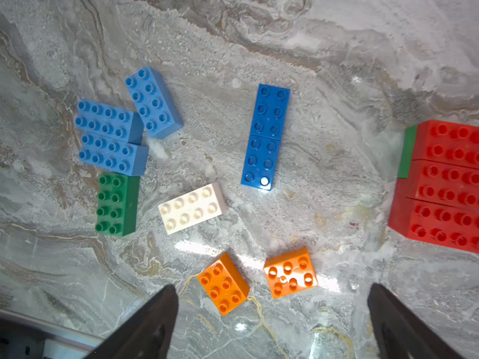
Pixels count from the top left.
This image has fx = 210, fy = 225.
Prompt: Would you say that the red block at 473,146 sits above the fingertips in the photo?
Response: yes

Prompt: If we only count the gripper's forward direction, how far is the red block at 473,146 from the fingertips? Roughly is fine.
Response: approximately 10 cm

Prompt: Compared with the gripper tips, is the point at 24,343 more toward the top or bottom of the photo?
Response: bottom

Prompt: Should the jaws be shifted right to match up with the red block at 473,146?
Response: yes

